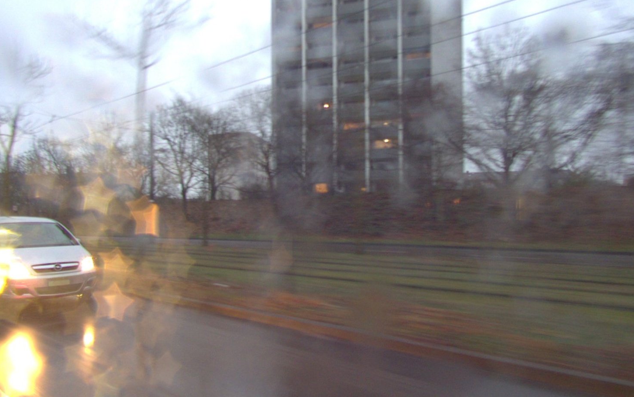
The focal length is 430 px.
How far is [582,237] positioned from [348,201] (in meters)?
17.4

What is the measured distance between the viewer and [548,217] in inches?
957

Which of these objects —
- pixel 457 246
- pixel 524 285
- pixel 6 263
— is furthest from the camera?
pixel 457 246

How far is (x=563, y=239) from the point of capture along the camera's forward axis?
21.8 meters

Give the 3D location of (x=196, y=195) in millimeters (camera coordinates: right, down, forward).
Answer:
(-11960, -289, 42210)

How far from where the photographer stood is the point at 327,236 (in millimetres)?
30719

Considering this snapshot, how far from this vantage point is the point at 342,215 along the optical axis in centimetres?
3320

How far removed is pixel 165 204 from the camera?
52469 mm

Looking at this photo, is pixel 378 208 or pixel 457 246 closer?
pixel 457 246

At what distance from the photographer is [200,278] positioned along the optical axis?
10.1 m

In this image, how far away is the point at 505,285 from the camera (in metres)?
8.97

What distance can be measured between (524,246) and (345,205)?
14.7 meters

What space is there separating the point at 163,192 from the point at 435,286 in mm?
53575

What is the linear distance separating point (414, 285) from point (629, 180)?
863 inches

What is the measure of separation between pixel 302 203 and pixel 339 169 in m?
4.35

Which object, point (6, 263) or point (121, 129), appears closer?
point (6, 263)

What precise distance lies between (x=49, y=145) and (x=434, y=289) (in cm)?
3862

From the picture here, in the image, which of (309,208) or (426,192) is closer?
(426,192)

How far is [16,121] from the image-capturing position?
635 inches

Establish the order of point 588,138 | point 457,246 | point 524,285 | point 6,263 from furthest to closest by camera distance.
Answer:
point 588,138 → point 457,246 → point 524,285 → point 6,263

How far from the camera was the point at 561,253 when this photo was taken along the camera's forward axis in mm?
19985

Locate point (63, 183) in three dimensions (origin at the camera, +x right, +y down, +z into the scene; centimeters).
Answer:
(-3552, -208, 5887)

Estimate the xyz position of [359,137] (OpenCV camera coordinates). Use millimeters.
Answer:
(1726, -2412, 17853)
